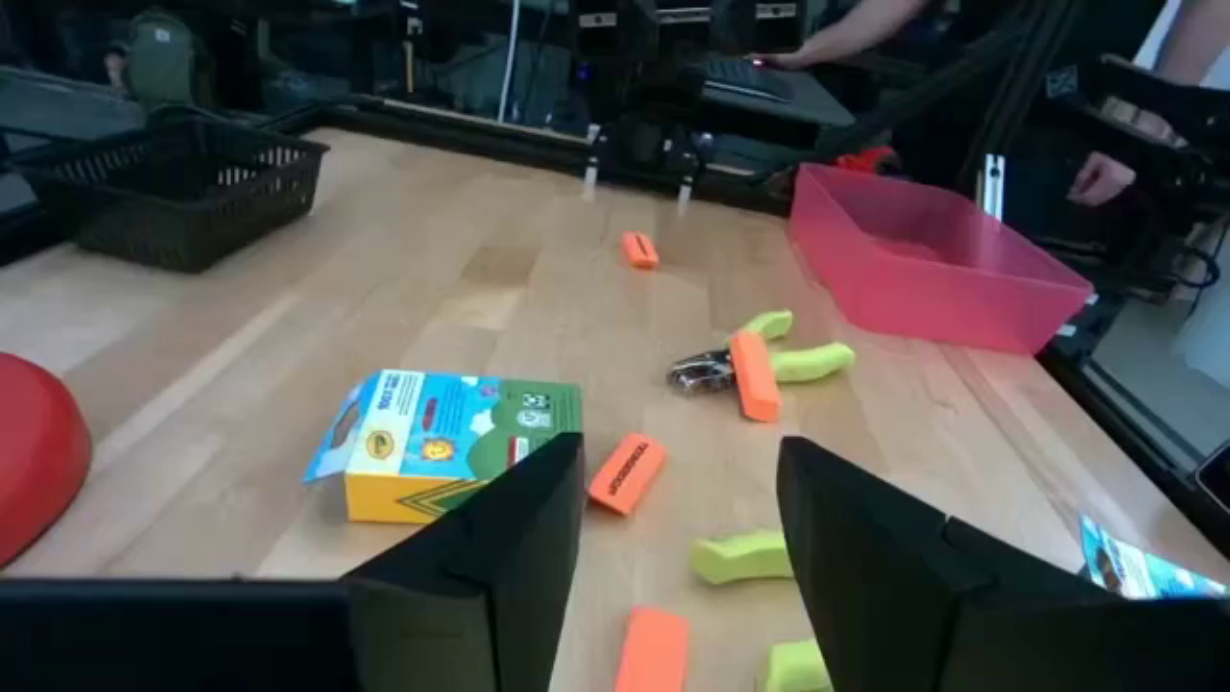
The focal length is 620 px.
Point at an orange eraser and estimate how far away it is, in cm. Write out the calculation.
Pixel: (629, 469)
Edge pixels: (607, 458), (647, 485)
Apparent size = √((647 − 607)² + (485 − 458)²) = 48 px
Real size ≈ 2.3 cm
Depth = focal length × real size ÷ apparent size = 620 × 2.3 ÷ 48 = 29.7 cm
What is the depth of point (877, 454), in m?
0.366
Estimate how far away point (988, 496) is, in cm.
35.2
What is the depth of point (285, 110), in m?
0.668
